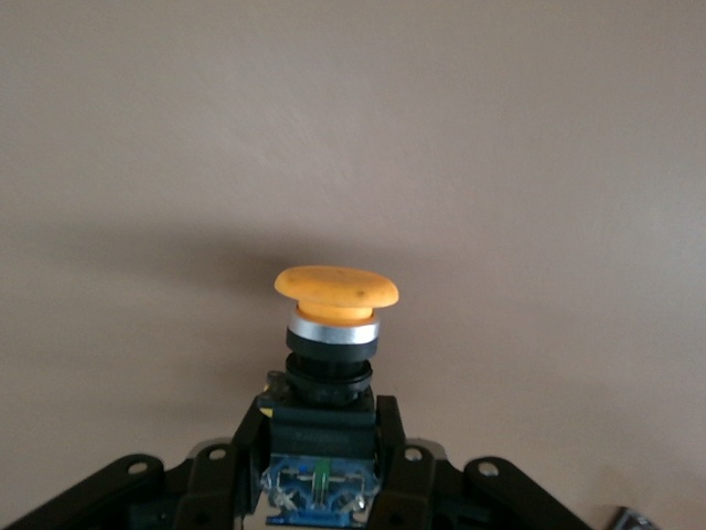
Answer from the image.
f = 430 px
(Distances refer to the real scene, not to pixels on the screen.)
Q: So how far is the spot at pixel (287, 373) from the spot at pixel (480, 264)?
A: 17.0 cm.
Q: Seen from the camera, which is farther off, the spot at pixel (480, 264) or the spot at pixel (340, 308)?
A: The spot at pixel (480, 264).
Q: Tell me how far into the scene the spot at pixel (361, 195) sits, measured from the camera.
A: 25.4 cm.
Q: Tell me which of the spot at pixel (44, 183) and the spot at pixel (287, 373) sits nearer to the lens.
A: The spot at pixel (287, 373).
